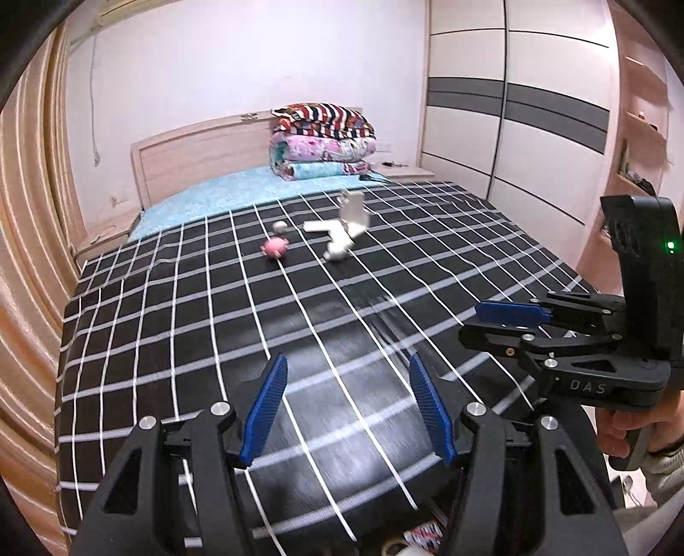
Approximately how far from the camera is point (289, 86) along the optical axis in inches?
55.92

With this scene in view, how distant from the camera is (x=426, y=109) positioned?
1918 millimetres

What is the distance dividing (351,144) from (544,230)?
140.8 cm

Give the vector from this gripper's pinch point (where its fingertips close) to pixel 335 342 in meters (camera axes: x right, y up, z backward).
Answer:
(-0.012, -0.012, -0.106)

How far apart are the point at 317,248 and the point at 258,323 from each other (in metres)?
0.146

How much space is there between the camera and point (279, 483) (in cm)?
13.9

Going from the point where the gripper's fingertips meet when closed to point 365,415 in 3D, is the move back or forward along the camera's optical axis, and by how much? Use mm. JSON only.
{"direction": "forward", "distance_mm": 54}

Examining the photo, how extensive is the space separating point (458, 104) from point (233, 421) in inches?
93.54

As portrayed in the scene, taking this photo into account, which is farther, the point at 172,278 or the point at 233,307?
the point at 172,278

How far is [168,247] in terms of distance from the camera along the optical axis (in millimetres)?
353

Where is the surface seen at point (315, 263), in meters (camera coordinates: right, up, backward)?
(-0.042, 0.035, -0.329)

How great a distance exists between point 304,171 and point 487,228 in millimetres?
1311

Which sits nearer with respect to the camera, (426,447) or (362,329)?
(426,447)

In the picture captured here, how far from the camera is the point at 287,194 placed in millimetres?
1280

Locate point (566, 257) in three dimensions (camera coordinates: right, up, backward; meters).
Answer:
(1.417, 0.224, -1.263)

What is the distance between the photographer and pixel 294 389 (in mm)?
198

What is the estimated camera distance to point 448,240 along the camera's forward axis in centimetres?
39.0

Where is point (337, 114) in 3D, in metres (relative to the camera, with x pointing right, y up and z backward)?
(-0.070, 1.123, -1.395)

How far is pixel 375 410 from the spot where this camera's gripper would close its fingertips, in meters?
0.084

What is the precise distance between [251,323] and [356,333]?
4.13 inches

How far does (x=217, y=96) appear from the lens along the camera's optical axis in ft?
4.091

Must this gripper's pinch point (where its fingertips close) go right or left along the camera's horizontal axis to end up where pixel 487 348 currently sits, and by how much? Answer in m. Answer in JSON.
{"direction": "right", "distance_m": 0.085}

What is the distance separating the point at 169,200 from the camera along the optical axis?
1.379m

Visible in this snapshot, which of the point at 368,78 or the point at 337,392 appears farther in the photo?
the point at 368,78

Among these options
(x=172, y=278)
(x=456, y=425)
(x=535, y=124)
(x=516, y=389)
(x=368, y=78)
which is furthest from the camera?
(x=368, y=78)

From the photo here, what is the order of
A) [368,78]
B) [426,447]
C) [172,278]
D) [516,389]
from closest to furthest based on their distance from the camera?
1. [426,447]
2. [516,389]
3. [172,278]
4. [368,78]

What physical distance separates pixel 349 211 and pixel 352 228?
25 mm
